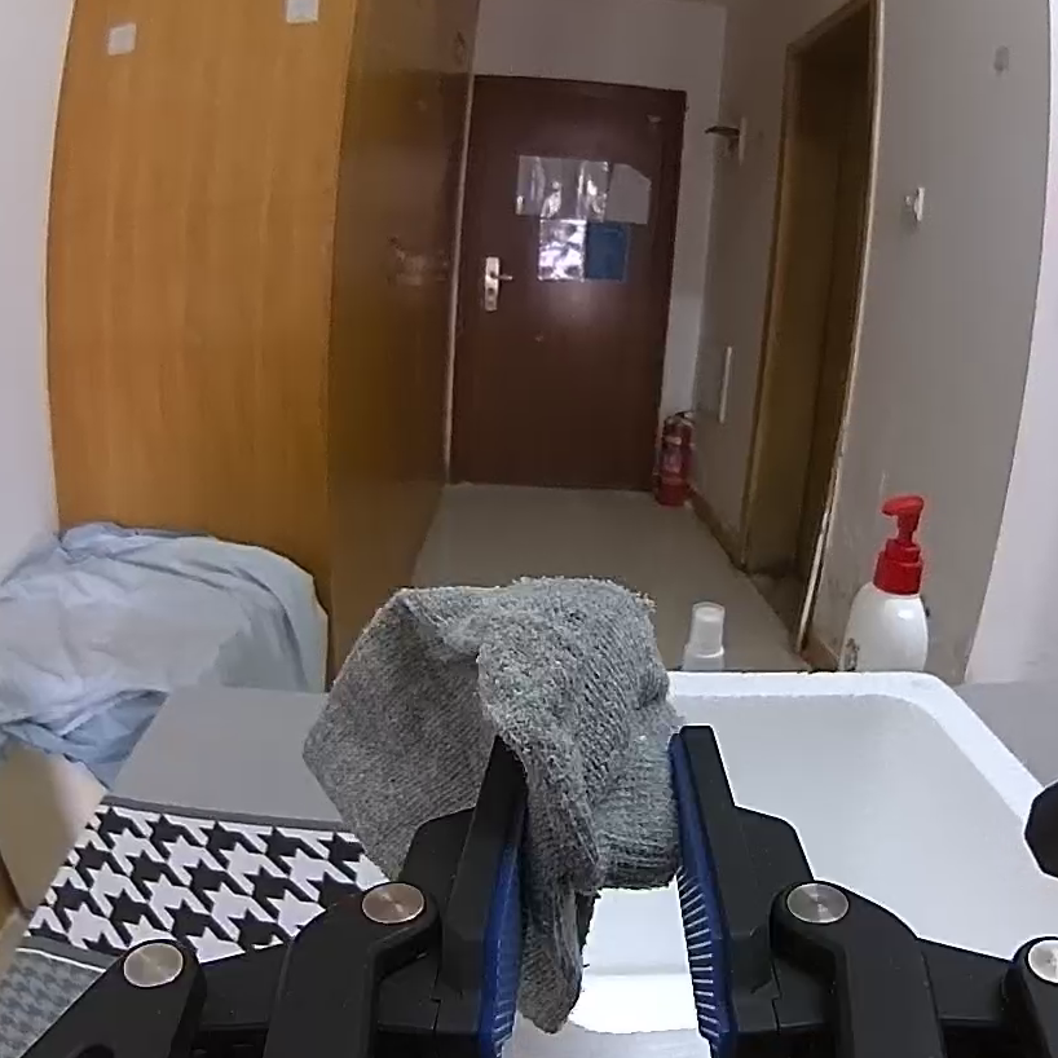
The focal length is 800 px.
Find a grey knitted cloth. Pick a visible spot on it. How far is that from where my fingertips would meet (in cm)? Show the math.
Where the fingertips would meet: pixel (599, 751), depth ≈ 13.1 cm
Grey knitted cloth: pixel (555, 669), depth ≈ 9.9 cm
Ahead = object depth − fingertip depth = 9.9 − 13.1 = -3.2 cm
Right of the fingertips ≈ -0.5 cm
Down from the fingertips ≈ -1.9 cm
Distance = √(ahead² + right² + down²) = √((-3.2)² + (-0.5)² + (-1.9)²) = 3.8 cm
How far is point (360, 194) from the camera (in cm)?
140.8
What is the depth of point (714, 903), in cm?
8.3
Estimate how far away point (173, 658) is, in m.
1.032
